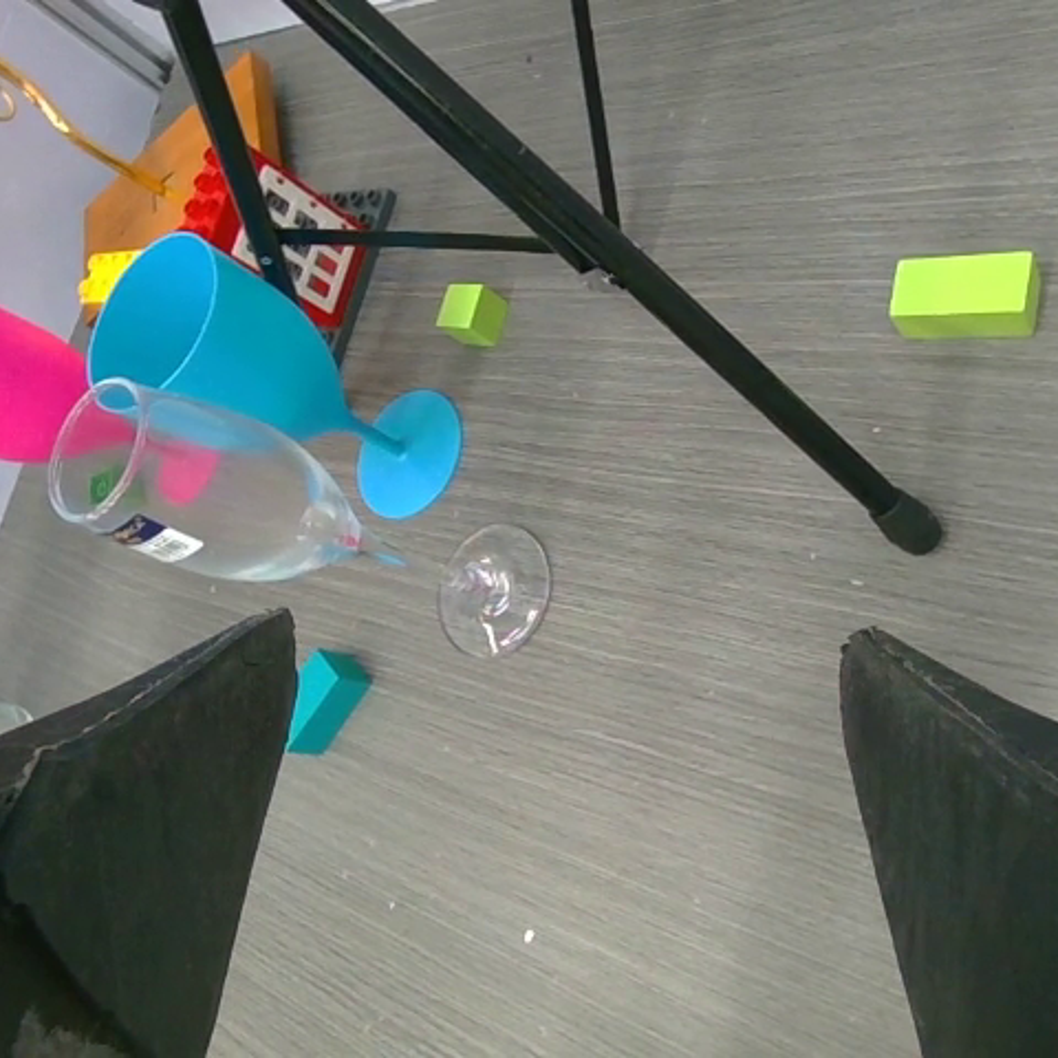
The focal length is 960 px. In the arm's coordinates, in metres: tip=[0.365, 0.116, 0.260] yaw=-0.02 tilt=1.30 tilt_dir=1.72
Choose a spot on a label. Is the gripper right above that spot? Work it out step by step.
Label: at (142, 534)
Where the gripper would land: (924, 788)
Offset right in the picture: about -0.187 m
Offset up in the picture: about 0.070 m
Picture right, in the arm's axes = (cos(yaw), sin(yaw)) = (cos(-0.02), sin(-0.02)) = (1.000, -0.020)
Picture up, in the arm's axes = (-sin(yaw), cos(yaw)) = (0.020, 1.000)
Move = offset right * picture right + offset up * picture up = -0.187 * (1.000, -0.020) + 0.070 * (0.020, 1.000) = (-0.186, 0.074) m
Goal = tip + move = (0.365, 0.116) + (-0.186, 0.074) = (0.179, 0.190) m
Length of the move = sqrt((-0.186)^2 + 0.074^2) = 0.200 m
Lined up (within 0.02 m)? 0.200 >= 0.02, so no
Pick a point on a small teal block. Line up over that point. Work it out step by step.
Small teal block: at (336, 682)
Where the gripper would land: (924, 788)
Offset right in the picture: about -0.276 m
Offset up in the picture: about 0.065 m
Picture right, in the arm's axes = (cos(yaw), sin(yaw)) = (cos(-0.02), sin(-0.02)) = (1.000, -0.020)
Picture up, in the arm's axes = (-sin(yaw), cos(yaw)) = (0.020, 1.000)
Move = offset right * picture right + offset up * picture up = -0.276 * (1.000, -0.020) + 0.065 * (0.020, 1.000) = (-0.275, 0.071) m
Goal = tip + move = (0.365, 0.116) + (-0.275, 0.071) = (0.090, 0.187) m
Length of the move = sqrt((-0.275)^2 + 0.071^2) = 0.284 m
Lined up before moving (within 0.02 m)? 0.284 >= 0.02, so no
